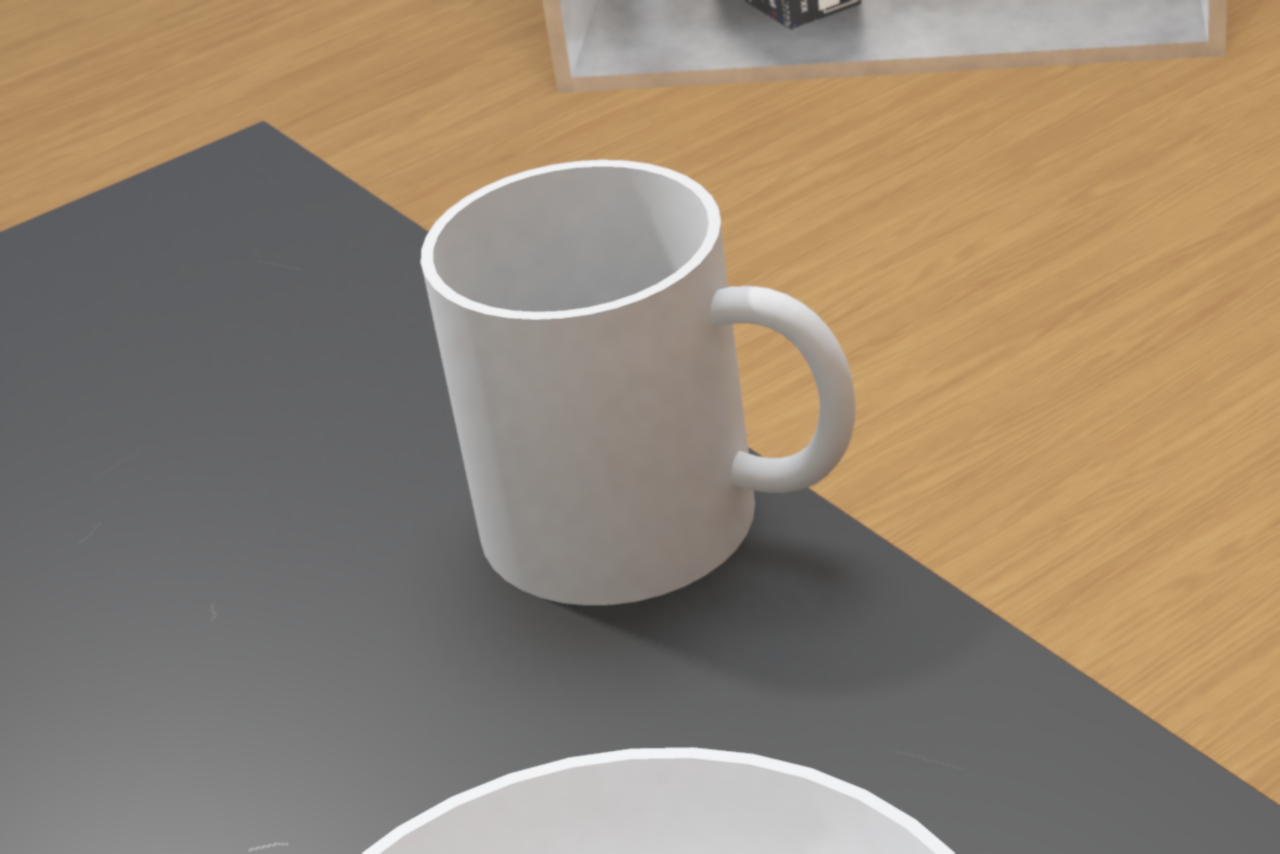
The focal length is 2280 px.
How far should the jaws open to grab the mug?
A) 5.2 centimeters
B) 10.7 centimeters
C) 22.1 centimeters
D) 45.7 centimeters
B) 10.7 centimeters

